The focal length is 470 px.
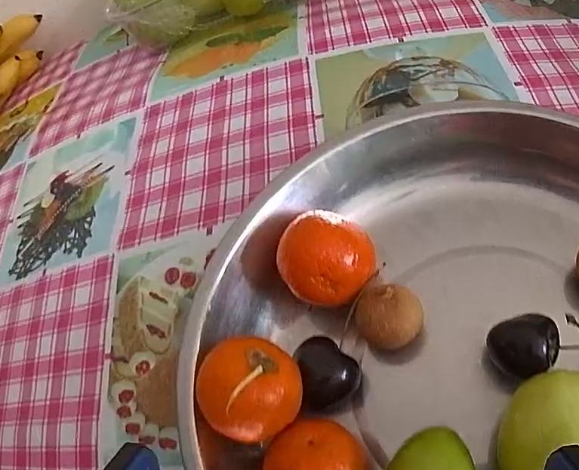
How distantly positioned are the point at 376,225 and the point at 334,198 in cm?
2.3

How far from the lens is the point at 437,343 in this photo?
0.582 ft

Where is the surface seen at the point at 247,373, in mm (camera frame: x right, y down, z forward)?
(-14, 44, 146)

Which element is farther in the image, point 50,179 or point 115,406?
point 50,179

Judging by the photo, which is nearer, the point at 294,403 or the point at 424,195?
the point at 294,403

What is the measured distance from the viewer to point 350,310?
194 mm

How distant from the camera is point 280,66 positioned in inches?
12.02

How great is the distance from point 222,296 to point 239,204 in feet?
0.249

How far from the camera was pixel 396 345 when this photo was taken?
170 millimetres

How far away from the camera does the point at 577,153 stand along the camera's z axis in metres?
0.181

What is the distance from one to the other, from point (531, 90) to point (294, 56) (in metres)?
0.157

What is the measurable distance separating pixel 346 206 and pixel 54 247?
19.9 cm

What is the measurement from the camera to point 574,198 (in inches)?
7.34

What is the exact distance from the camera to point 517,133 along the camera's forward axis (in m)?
0.193

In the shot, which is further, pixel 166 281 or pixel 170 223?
pixel 170 223

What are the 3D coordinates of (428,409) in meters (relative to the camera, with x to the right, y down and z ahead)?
(0.053, 0.067, 0.164)

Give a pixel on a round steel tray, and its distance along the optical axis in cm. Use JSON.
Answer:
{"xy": [491, 134], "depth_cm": 19.8}

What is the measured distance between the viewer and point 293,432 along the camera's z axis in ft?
0.490
